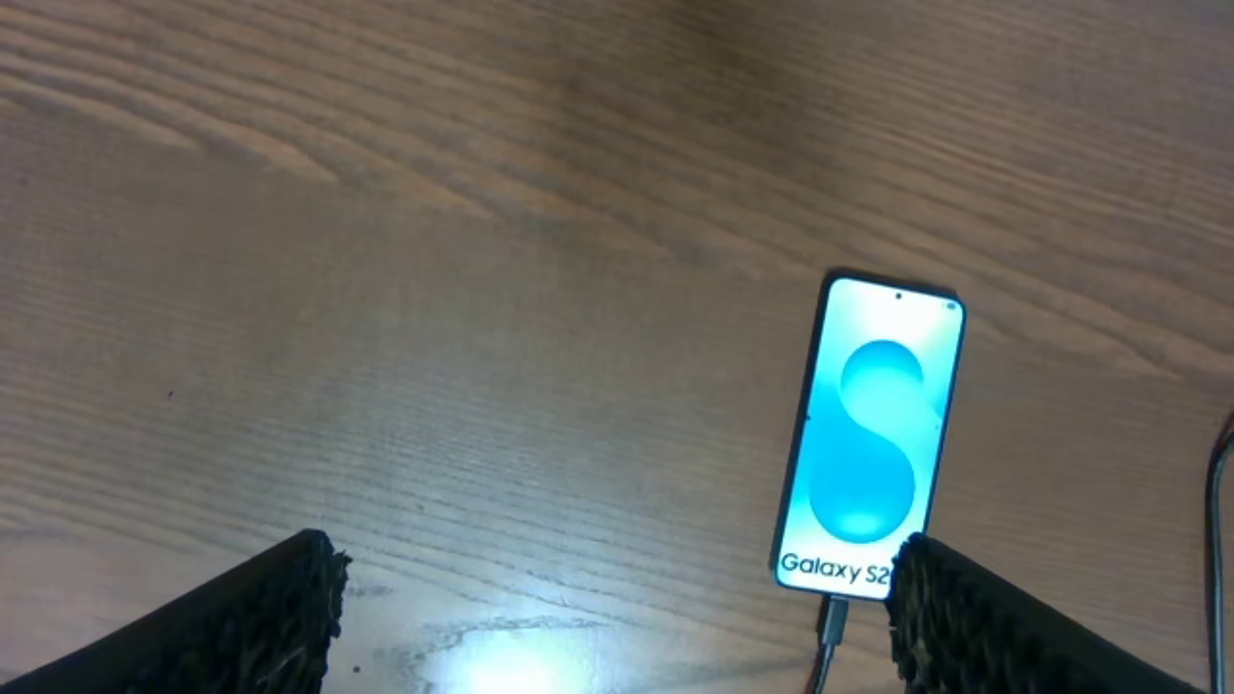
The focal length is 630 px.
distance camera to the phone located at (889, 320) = 30.8 cm.
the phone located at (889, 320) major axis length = 15.9 cm.
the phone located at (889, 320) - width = 7.4 cm.
